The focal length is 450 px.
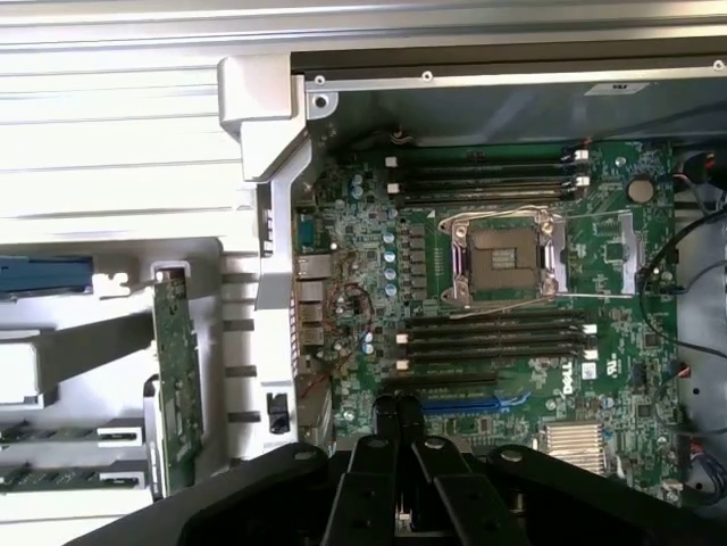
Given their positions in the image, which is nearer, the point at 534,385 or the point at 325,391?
the point at 325,391

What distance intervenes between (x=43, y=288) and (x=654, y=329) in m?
0.449

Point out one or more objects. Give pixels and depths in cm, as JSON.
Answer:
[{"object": "processor socket", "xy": [502, 256], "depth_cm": 35.9}, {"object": "motherboard", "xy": [375, 251], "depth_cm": 35.9}]

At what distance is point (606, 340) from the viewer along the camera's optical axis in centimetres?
36.2

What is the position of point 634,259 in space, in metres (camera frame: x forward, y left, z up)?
(0.302, -0.185, 0.012)

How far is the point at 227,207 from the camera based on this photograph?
375 mm

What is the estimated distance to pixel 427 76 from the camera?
0.208m

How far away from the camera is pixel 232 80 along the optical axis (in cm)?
20.9

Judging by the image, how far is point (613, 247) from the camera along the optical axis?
0.360 metres

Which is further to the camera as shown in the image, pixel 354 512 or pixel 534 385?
pixel 534 385

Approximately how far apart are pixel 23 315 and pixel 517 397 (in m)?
0.412

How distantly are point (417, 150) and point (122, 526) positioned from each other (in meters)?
0.327

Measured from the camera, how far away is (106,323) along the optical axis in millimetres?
316

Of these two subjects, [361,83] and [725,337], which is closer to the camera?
[361,83]

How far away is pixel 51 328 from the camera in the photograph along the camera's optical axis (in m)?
0.367

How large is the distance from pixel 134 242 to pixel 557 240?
34.4 cm

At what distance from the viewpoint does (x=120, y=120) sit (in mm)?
374

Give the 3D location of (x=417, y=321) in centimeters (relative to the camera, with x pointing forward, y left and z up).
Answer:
(35.7, -4.4, -3.4)
